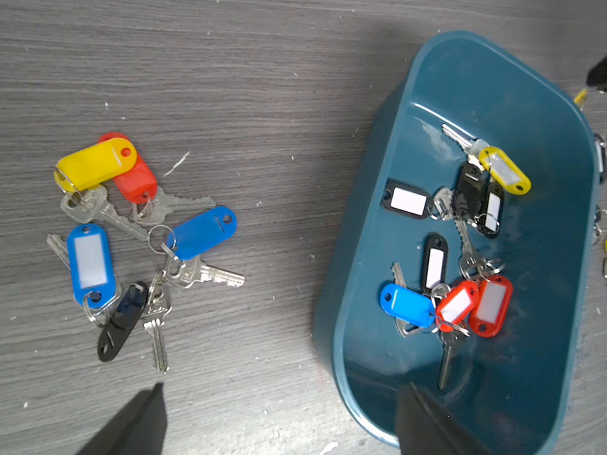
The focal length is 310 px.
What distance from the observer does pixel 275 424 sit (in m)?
0.209

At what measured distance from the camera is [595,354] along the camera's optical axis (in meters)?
0.320

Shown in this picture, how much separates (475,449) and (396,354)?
18.1 cm

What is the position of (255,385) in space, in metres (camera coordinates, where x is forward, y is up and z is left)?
(0.208, -0.100, 0.033)

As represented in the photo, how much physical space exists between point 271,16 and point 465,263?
24.5 cm

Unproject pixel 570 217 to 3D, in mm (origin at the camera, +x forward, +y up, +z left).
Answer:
(245, 6, -190)

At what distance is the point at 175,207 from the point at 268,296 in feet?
0.282

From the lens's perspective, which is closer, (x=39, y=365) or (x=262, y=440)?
(x=39, y=365)

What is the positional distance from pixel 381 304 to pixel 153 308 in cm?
16.1

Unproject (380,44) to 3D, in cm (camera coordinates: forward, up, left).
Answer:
(28.0, 14.8, -6.4)

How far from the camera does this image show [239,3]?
0.238m

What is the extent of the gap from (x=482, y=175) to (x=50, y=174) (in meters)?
0.327

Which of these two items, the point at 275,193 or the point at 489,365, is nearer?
the point at 275,193

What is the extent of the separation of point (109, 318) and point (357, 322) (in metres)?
0.168

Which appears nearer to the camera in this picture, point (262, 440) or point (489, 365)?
point (262, 440)

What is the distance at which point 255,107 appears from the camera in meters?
0.232

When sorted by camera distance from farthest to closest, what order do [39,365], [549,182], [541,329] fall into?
[549,182] > [541,329] > [39,365]

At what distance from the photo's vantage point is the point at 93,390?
0.174 metres

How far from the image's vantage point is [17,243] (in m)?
0.169

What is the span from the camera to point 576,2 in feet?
1.250

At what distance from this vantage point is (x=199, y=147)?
21.4 cm

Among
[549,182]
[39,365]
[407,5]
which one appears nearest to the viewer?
[39,365]

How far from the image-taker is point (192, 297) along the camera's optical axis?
0.200 meters
